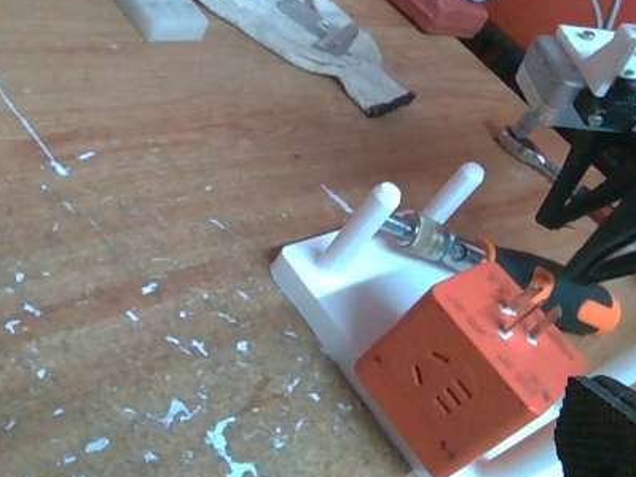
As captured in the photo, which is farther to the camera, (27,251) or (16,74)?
(16,74)

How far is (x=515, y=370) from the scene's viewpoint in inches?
9.65

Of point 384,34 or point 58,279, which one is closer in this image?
point 58,279

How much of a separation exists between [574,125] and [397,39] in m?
0.390

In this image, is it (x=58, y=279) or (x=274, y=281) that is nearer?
(x=58, y=279)

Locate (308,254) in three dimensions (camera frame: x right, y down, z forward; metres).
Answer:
(-0.006, 0.008, 0.324)

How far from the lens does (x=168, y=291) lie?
0.283 m

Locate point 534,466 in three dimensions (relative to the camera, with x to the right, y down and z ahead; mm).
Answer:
(90, 95, 278)

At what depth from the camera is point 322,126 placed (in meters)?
0.448

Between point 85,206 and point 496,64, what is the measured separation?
603 mm

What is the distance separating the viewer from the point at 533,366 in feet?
0.828

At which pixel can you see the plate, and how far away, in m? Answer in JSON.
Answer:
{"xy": [372, 294], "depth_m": 0.329}

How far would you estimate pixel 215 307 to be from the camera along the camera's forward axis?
0.291 meters

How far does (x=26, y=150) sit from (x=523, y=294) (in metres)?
0.238

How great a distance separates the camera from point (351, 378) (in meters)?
0.302

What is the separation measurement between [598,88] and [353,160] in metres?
0.201

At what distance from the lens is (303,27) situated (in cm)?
53.0

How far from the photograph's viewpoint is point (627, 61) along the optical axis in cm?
24.5
